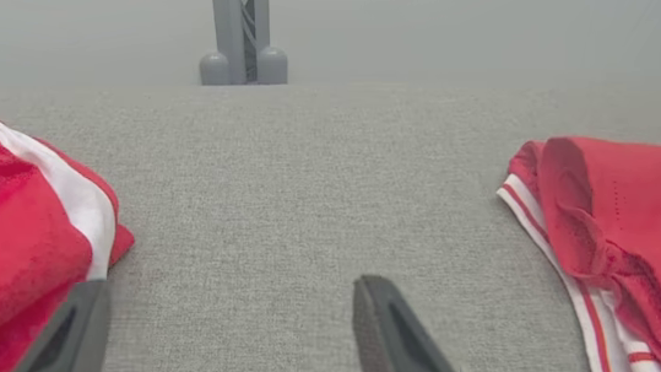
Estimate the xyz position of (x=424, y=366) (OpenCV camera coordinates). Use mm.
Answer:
(14, 27, 94)

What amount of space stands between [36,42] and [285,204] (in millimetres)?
586

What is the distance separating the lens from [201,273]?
0.937 feet

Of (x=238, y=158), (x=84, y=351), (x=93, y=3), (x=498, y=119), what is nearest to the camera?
(x=84, y=351)

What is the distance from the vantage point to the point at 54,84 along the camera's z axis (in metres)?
0.787

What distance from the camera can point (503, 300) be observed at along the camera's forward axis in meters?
0.289

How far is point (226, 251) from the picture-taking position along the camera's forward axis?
29.8 cm

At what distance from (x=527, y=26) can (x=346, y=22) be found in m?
0.229

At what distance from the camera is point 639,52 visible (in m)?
0.868

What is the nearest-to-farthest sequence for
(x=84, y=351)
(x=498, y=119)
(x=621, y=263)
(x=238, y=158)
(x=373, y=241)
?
(x=84, y=351) → (x=621, y=263) → (x=373, y=241) → (x=238, y=158) → (x=498, y=119)

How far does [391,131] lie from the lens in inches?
15.98

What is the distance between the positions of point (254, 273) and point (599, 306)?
15.1 cm

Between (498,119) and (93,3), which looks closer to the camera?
(498,119)

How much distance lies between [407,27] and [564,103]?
1.281 ft

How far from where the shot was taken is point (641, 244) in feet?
0.934

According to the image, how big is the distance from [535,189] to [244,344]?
6.75 inches

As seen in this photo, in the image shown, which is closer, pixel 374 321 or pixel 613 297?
pixel 374 321

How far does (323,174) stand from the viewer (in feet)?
1.168

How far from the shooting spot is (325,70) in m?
0.838

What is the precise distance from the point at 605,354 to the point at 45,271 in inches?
8.79

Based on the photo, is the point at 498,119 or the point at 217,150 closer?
the point at 217,150

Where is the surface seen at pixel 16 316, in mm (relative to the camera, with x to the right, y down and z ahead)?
(-111, 47, 202)

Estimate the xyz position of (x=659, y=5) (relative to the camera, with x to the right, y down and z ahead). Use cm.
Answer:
(40.2, -22.3, 83.0)
